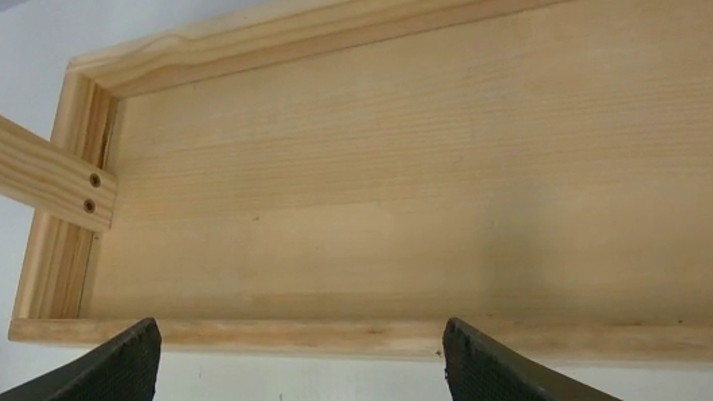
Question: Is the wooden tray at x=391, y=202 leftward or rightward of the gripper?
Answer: right

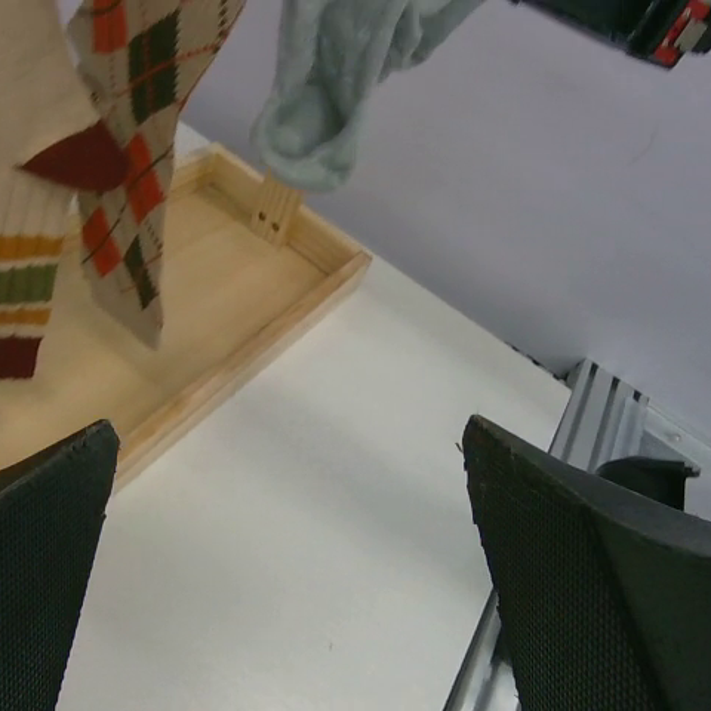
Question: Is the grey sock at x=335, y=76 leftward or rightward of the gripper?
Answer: right

